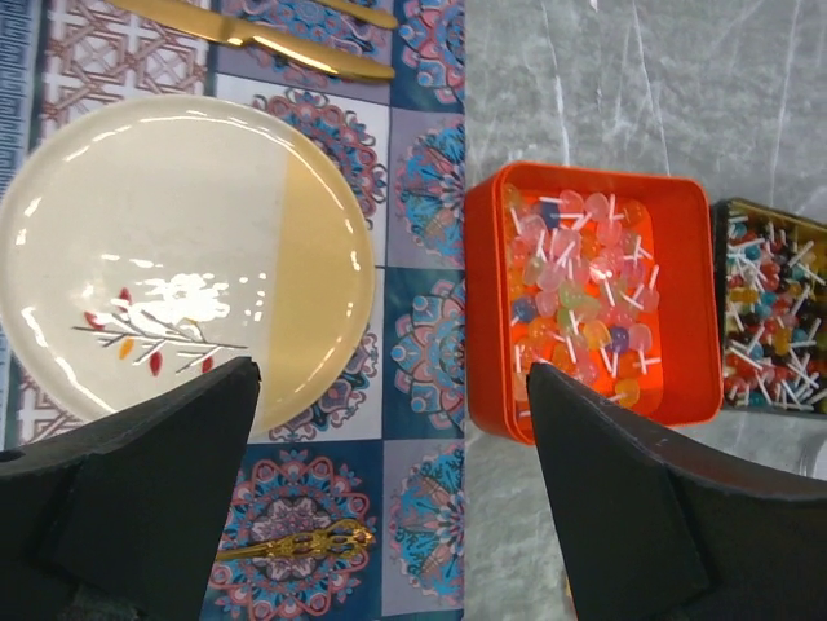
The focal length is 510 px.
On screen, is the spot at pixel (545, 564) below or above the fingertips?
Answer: Below.
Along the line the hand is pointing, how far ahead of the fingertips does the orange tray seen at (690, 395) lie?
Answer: 125 mm.
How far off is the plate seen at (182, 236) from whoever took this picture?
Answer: 299 mm.
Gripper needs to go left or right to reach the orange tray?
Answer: Right.
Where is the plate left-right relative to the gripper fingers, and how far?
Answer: 132 mm to the left.
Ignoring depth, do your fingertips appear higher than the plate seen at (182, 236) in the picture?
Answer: No.
